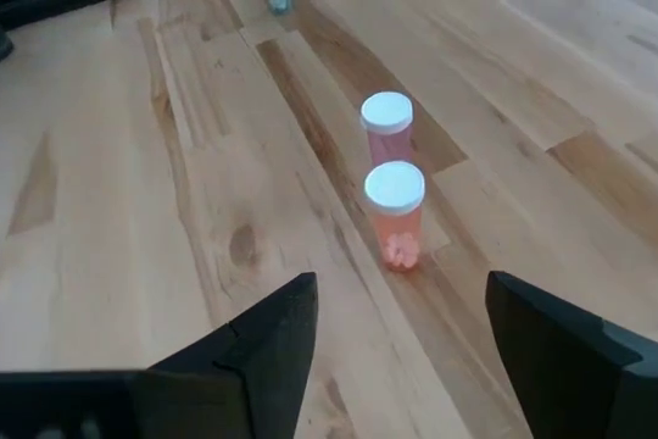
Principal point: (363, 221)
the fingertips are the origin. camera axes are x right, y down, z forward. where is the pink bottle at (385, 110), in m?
-0.003, -0.074, 0.094
